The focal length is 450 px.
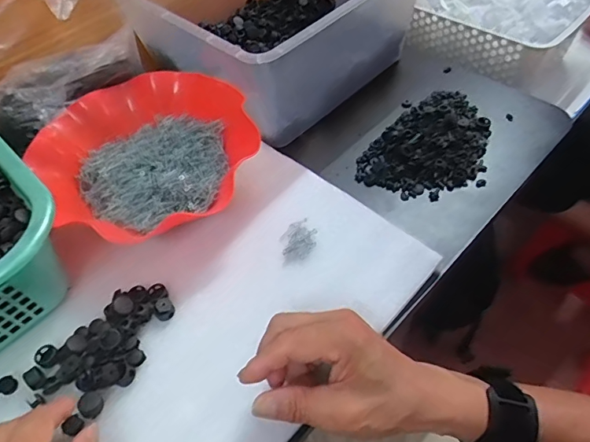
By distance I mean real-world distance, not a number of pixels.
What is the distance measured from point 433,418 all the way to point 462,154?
0.924 ft

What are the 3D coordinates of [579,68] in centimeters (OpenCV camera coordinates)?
(47.1, -25.3, 71.3)

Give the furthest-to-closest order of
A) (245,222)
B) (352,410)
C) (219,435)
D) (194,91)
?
1. (194,91)
2. (245,222)
3. (219,435)
4. (352,410)

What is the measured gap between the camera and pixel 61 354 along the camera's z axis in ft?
1.260

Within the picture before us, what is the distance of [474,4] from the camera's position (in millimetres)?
681

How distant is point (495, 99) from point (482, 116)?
5.6 centimetres

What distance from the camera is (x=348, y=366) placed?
0.293 m

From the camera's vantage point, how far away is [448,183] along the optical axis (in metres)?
0.463

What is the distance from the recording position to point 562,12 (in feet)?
2.097

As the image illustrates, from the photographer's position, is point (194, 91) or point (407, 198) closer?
point (407, 198)

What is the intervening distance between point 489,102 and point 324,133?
0.676 feet

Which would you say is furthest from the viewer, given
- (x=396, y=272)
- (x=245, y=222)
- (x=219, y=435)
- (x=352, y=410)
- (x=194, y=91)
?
(x=194, y=91)

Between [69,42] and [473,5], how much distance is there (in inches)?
23.07

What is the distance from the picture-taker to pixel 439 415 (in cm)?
30.5

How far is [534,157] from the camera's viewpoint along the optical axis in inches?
19.40

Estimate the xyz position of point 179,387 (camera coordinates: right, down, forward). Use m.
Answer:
(-0.091, 0.131, 0.363)

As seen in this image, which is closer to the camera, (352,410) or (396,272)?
(352,410)

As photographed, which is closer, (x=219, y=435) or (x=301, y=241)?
(x=219, y=435)

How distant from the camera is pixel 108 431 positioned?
1.135 feet

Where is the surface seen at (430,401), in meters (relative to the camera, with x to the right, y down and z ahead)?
(0.092, 0.122, 0.306)

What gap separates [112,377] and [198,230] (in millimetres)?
152

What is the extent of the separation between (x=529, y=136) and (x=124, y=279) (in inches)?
18.07

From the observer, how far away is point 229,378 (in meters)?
0.363
